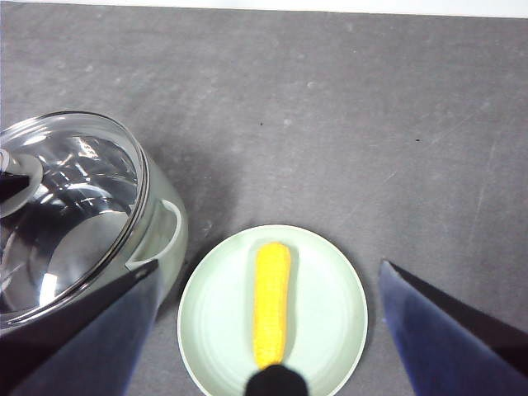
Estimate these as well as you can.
**Listing the corn and the lid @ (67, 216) by position from left to right, someone accidentally reversed the order. Which ended up first, the lid or the corn?**
The corn

**Leave the rightmost of the two items and take the other. Which one gets taken, the lid or the corn?**
The lid

